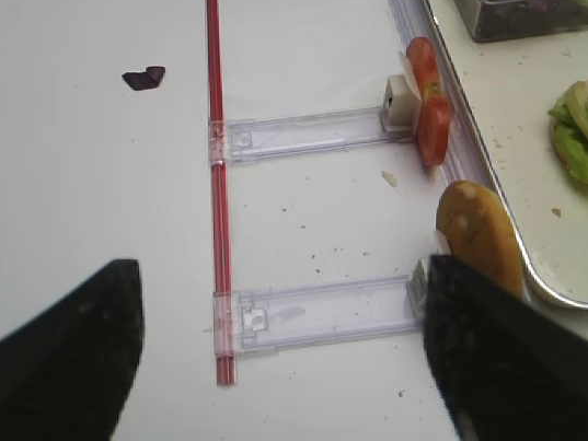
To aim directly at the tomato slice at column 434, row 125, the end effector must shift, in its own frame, down.
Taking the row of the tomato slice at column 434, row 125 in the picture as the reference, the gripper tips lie below it.
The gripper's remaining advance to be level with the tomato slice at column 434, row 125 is 229 mm.
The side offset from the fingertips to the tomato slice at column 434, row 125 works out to 100 mm to the right.
